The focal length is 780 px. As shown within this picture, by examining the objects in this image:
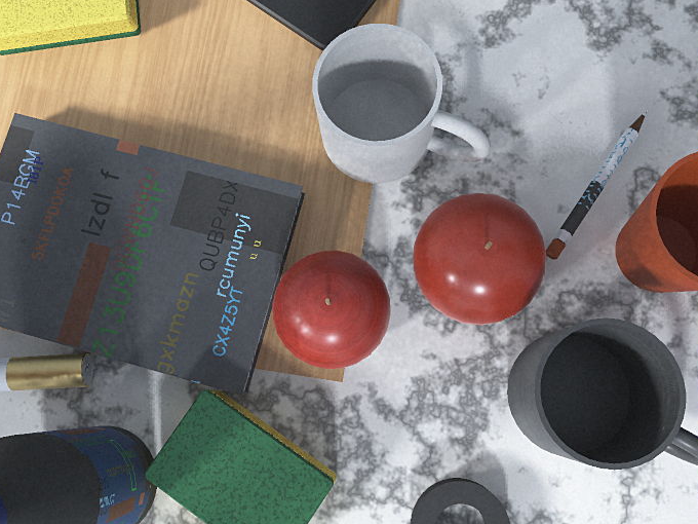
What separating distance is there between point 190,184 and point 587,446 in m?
0.294

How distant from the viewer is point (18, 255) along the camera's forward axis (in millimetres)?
493

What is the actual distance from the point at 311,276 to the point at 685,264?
23.8 cm

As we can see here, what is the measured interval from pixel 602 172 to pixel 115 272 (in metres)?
0.315

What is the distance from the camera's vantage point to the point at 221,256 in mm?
488

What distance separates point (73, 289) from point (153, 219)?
6.6 centimetres

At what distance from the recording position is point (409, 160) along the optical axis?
48.2 centimetres

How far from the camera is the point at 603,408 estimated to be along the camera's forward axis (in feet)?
1.578

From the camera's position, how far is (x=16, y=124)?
50.8 centimetres

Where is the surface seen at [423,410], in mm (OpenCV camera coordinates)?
(46, 92, 488)

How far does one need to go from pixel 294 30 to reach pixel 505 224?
0.206 metres

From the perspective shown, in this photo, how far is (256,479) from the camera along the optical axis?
0.445m

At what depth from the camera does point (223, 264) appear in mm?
487

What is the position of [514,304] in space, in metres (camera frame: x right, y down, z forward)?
(0.093, 0.024, 0.443)

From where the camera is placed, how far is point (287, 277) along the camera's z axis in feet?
1.480

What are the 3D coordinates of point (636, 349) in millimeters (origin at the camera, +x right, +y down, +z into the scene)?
(160, 49, 440)

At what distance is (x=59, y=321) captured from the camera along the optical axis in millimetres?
485
